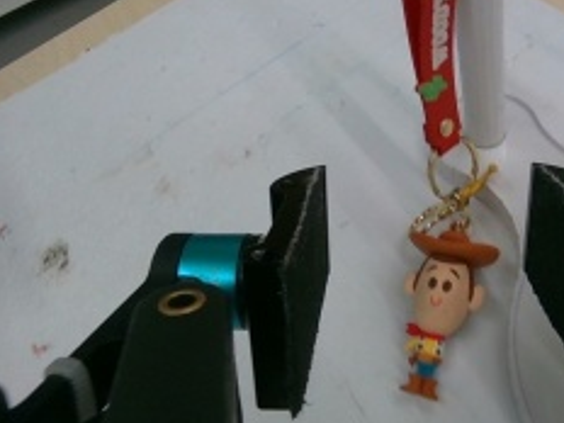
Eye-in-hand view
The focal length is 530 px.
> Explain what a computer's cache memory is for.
Cache memory keeps frequently used data close to the processor so it can be accessed faster.
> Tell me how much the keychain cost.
Can't tell from the photo.
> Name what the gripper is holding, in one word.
Nothing
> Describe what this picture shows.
A cowboy figure keychain with a red strap lies on a white surface near a white pole, with the black jaws of a gripper in the foreground.
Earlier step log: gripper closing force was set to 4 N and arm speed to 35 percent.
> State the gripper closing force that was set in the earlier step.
The gripper closing force was set to 4 N.
> The red strap at (431, 18) is how far from the camera? Use a full sentence.
From where the picture was taken, the red strap at (431, 18) is about 17.9 centimetres away.
